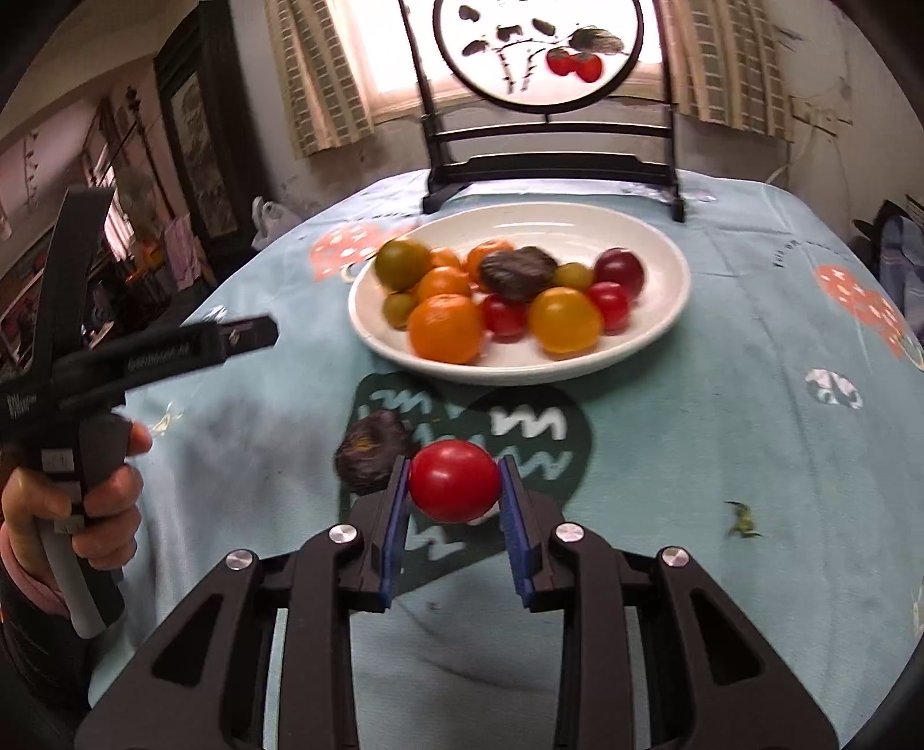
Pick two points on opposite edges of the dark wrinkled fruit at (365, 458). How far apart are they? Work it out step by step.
Physical span: about 4.7 cm
Endpoints: (342, 486), (401, 415)
Apparent span = sqrt((401 - 342)^2 + (486 - 415)^2) = 92 px
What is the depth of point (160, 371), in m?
0.102
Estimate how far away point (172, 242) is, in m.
1.381
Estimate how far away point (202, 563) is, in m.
0.149
